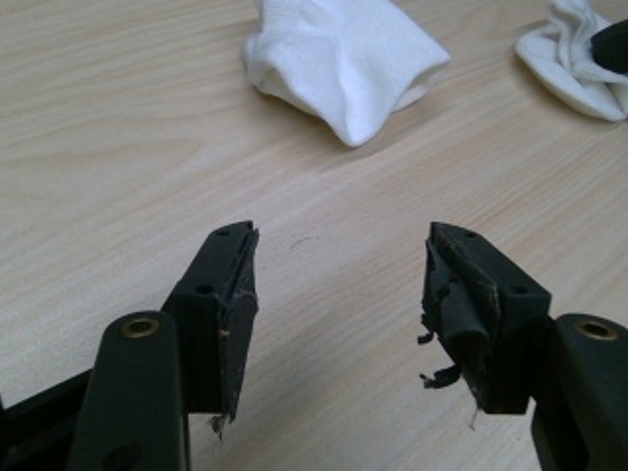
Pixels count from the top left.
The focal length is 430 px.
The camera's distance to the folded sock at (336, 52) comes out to 19 cm.
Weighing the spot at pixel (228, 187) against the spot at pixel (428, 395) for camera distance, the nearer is the spot at pixel (428, 395).
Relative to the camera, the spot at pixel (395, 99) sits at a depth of 18 cm.
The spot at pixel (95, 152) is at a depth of 16 cm.
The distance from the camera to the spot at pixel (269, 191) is 17 cm.
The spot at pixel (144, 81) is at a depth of 18 cm.
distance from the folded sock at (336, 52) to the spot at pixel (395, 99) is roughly 4 cm
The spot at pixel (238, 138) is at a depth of 18 cm.
